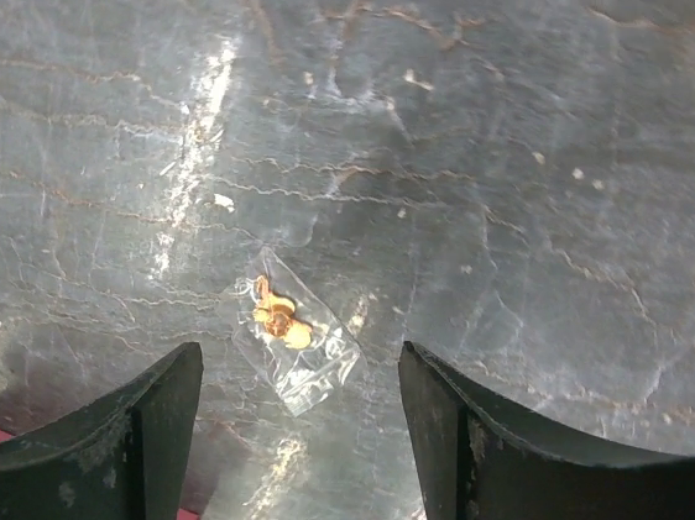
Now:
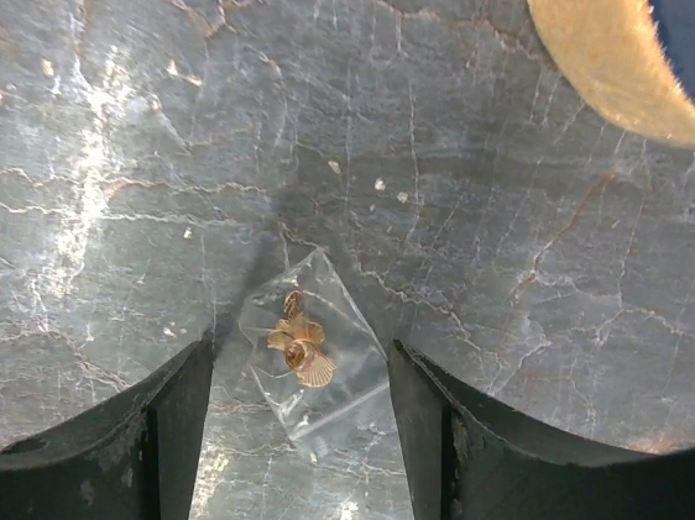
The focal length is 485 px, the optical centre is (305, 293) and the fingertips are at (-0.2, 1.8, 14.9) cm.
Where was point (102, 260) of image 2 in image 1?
[326, 234]
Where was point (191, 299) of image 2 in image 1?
[396, 269]
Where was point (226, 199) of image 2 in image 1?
[440, 185]
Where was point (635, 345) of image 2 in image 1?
out of view
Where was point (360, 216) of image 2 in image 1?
[556, 201]
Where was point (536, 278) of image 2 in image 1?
out of view
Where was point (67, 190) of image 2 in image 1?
[307, 176]
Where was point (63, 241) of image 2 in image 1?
[297, 218]
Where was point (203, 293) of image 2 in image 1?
[407, 264]
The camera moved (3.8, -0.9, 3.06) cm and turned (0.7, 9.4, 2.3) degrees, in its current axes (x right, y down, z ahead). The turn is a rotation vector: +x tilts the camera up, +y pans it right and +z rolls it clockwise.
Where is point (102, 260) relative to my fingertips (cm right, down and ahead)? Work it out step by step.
Same point in image 1: (326, 234)
Lens distortion: small
Without the rotation = (326, 234) rotated by (-0.7, -9.4, -2.3) degrees = (244, 240)
Shift in x = 244 - 102 = 142 px
Pixels from centre = 244 - 305 = -61 px
Depth = (focal length × move right - pixels from centre × move ahead) / shift = (485 × 3.8 - (-61) × 3.06) / 142 = (1843 - (-186.66)) / 142 = 2029.66 / 142 = 14.3 cm
Right of the camera = (x - centre x) × depth / focal length = (102 - 305) × 14.3 / 485 = -6.0 cm
Down from the camera = (y - centre y) × depth / focal length = (260 - 293) × 14.3 / 485 = -1.0 cm
From the fingertips = (right, down, depth) - fingertips = (-6.0, -1.0, 14.3) - (-0.2, 1.8, 14.9) = (-5.8, -2.8, -0.6) cm
Would closing now pinch that exact spot? no
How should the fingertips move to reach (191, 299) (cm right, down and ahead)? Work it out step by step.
Same point in image 1: (396, 269)
Lens distortion: small
Without the rotation = (396, 269) rotated by (-0.7, -9.4, -2.3) degrees = (314, 273)
Shift in x = 314 - 191 = 123 px
Pixels from centre = 314 - 305 = 9 px
Depth = (focal length × move right - pixels from centre × move ahead) / shift = (485 × 3.8 - 9 × 3.06) / 123 = (1843 - 27.54) / 123 = 1815.46 / 123 = 14.8 cm
Right of the camera = (x - centre x) × depth / focal length = (191 - 305) × 14.8 / 485 = -3.5 cm
Down from the camera = (y - centre y) × depth / focal length = (299 - 293) × 14.8 / 485 = 0.2 cm
From the fingertips = (right, down, depth) - fingertips = (-3.5, 0.2, 14.8) - (-0.2, 1.8, 14.9) = (-3.3, -1.6, -0.1) cm
Would closing now pinch that exact spot? maybe
